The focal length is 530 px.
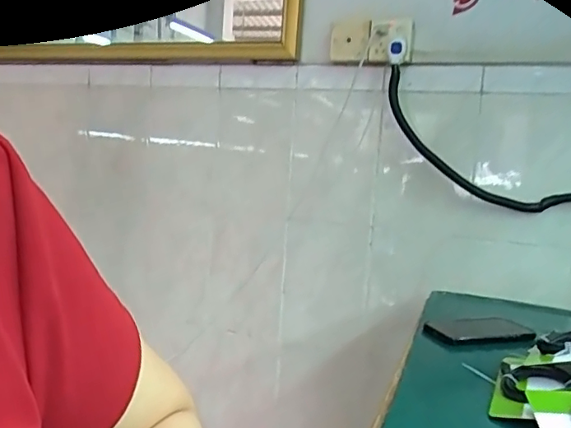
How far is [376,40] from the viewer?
110.9 centimetres

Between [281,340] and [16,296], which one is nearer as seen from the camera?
[16,296]

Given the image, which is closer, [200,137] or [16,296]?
[16,296]

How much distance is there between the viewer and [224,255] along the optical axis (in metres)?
1.35

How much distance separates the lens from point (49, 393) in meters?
0.23

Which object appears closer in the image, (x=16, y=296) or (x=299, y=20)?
(x=16, y=296)

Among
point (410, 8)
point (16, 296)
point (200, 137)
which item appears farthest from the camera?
point (200, 137)

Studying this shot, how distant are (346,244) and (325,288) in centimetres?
11.8

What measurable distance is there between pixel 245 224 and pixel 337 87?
408 mm

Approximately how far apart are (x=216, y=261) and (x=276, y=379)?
1.063 feet

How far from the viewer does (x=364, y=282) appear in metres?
1.25

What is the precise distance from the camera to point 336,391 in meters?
1.19

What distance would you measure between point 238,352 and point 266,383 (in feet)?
0.34

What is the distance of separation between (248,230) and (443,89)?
57.1 cm

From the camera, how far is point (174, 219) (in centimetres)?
138.5

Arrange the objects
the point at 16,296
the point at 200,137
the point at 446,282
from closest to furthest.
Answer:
the point at 16,296 → the point at 446,282 → the point at 200,137

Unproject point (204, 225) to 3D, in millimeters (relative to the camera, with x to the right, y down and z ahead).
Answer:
(-207, 30, 1366)

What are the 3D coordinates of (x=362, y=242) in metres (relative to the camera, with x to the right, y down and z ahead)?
(0.176, 0.065, 1.224)

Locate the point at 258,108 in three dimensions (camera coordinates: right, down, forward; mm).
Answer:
(-65, -257, 1298)

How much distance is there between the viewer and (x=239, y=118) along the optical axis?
4.322ft

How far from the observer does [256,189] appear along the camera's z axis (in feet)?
4.34

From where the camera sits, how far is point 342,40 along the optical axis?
114.6 centimetres

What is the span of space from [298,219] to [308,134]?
201 mm
